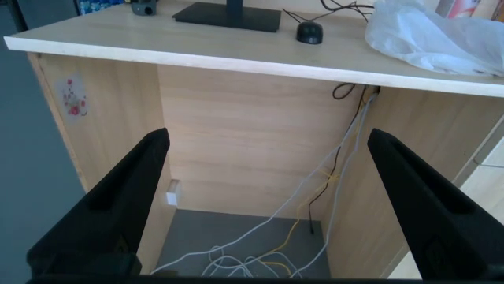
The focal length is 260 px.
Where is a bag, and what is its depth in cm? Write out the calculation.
Pixel: (441, 35)
Edge pixels: (430, 70), (443, 18)
Size in the image = √((443 - 430)² + (70 - 18)²) = 54 px
Actual size ≈ 8.0 cm
Distance from the camera = focal length · actual size / size in the image = 260 · 8.0 / 54 = 38.5 cm
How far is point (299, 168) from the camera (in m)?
1.086
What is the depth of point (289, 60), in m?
0.402
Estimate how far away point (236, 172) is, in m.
1.123
